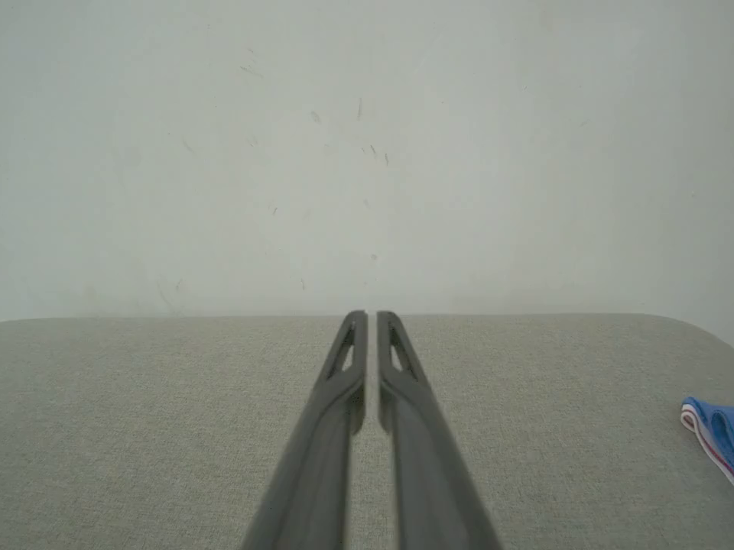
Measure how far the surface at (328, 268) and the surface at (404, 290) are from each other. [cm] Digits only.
13.6
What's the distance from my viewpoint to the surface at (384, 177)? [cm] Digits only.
59.4
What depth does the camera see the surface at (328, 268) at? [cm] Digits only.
64.9
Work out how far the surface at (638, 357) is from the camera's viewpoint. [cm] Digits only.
38.5
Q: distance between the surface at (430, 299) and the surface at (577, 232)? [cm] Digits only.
25.2
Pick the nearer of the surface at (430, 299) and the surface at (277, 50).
surface at (277, 50)
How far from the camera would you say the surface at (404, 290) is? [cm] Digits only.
64.8
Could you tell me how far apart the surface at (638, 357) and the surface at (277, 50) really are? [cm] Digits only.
60.6
